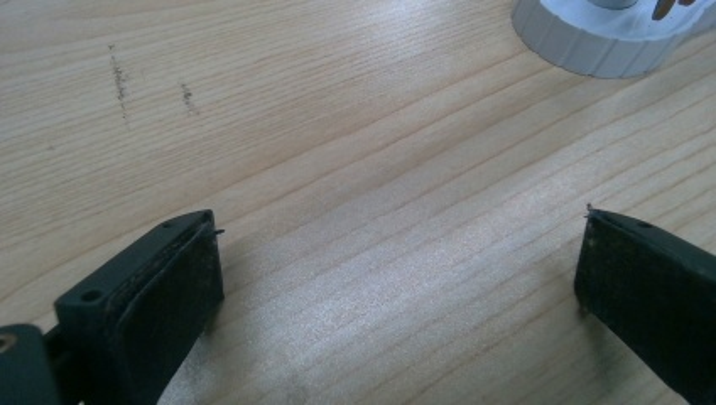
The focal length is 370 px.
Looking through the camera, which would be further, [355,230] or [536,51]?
[536,51]

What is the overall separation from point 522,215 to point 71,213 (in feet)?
0.427

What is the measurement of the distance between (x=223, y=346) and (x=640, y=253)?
0.092 metres

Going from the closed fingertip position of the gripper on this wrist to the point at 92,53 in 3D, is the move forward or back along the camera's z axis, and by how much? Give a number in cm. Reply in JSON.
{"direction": "forward", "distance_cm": 2.1}

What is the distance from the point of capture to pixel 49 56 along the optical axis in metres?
0.134

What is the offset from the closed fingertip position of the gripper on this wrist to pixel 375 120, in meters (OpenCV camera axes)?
(-0.004, -0.034, 0.006)

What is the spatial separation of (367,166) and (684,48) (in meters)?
0.127

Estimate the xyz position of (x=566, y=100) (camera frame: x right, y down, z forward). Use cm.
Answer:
(7.0, -3.5, 12.3)

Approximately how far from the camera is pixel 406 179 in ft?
0.359

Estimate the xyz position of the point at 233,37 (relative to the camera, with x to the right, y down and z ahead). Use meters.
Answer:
(-0.047, -0.063, 0.138)

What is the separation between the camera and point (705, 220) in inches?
4.04

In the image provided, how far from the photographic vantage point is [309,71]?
130mm

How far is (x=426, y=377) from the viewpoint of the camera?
3.38 inches

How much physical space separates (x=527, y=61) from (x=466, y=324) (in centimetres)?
9.7

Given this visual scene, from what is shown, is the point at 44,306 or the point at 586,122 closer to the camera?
the point at 44,306

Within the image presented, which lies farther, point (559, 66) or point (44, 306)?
point (559, 66)

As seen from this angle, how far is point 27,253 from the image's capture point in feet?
0.329

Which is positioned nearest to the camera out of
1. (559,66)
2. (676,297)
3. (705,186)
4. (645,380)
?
(676,297)

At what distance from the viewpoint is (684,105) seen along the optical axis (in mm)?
121

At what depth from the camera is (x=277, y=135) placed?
0.385 ft

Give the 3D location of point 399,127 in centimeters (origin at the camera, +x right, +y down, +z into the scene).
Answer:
(1.3, -2.4, 11.8)

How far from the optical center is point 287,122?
120mm

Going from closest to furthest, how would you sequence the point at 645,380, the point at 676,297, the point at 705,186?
the point at 676,297
the point at 645,380
the point at 705,186

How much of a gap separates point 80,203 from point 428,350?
4.20 inches

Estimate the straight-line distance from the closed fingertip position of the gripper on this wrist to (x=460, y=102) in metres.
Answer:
0.049

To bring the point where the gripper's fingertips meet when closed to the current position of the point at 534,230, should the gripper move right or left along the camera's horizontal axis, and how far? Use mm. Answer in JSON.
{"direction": "right", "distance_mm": 40}

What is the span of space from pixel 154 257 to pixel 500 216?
86 mm
